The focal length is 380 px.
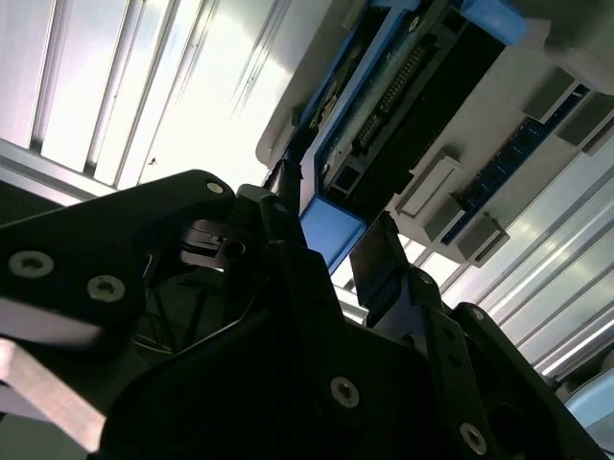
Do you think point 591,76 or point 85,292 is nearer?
point 85,292

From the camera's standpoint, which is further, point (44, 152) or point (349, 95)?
point (44, 152)

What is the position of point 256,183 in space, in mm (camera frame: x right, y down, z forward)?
(-38, -35, 302)

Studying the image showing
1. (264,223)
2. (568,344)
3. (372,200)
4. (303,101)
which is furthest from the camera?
(568,344)

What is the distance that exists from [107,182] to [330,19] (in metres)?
0.207

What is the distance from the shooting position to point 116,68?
0.258m

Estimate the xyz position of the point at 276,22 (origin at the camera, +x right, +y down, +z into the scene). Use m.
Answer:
(-0.018, -0.132, 0.243)

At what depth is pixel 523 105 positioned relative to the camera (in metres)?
0.262

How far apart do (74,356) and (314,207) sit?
0.085 m

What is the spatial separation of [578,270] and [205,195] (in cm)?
37.7

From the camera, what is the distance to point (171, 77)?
26.1 centimetres

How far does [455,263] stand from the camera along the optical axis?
1.128ft

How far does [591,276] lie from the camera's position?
0.352 m

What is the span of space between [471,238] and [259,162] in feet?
0.594

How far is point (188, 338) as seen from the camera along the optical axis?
1.273 m

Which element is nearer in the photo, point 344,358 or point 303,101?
point 344,358

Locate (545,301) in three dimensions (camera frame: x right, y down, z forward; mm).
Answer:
(234, 71, 368)

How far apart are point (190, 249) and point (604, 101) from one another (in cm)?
28.6

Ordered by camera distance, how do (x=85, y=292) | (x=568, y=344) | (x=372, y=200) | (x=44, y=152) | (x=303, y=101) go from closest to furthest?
(x=85, y=292), (x=372, y=200), (x=303, y=101), (x=44, y=152), (x=568, y=344)

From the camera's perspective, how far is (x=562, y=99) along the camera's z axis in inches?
9.34

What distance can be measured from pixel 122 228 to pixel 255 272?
0.127ft

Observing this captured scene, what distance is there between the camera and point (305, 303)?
0.252 ft

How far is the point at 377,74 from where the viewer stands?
0.136 m
